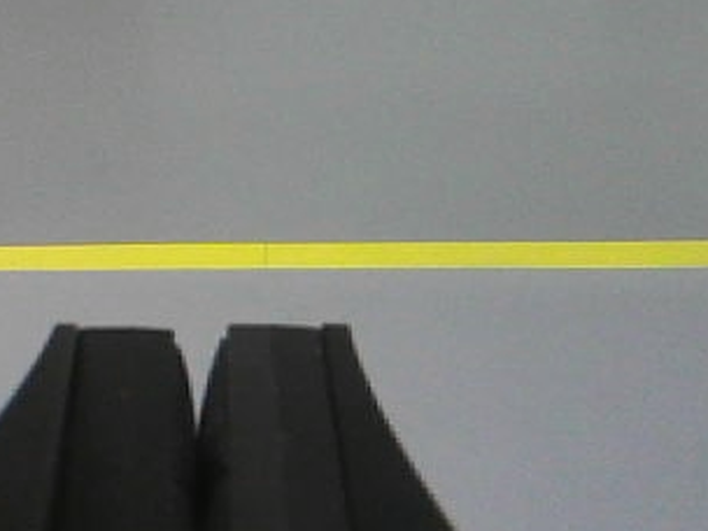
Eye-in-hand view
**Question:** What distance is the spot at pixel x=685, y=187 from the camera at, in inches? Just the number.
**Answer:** 65.4

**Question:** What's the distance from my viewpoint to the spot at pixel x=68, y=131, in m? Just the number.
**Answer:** 1.744

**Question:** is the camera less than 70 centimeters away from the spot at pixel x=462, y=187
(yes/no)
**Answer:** No.

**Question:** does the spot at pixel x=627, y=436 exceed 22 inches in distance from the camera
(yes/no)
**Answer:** Yes.

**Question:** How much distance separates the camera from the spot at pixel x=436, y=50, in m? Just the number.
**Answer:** 1.949

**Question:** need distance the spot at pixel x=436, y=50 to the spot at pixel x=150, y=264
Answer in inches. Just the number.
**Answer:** 27.8

